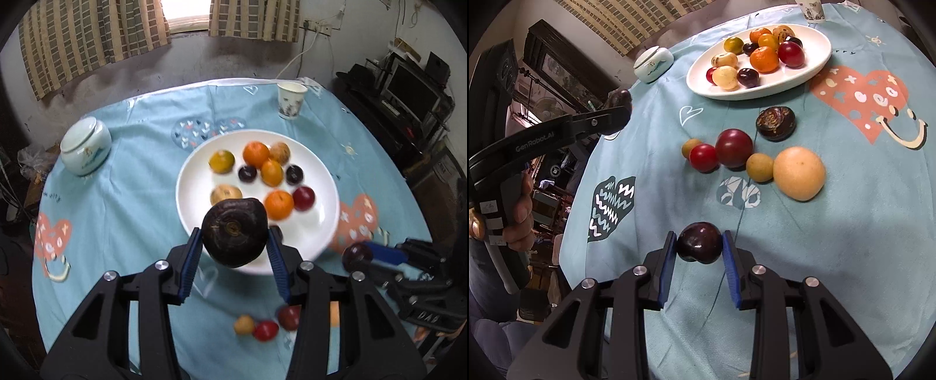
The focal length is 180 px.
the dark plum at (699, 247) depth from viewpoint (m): 0.106
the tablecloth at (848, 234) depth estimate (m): 0.101
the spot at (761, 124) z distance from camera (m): 0.167
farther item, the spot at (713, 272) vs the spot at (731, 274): spot at (713, 272)
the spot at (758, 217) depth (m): 0.152
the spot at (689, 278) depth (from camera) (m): 0.160
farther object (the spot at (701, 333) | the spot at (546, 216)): spot at (546, 216)
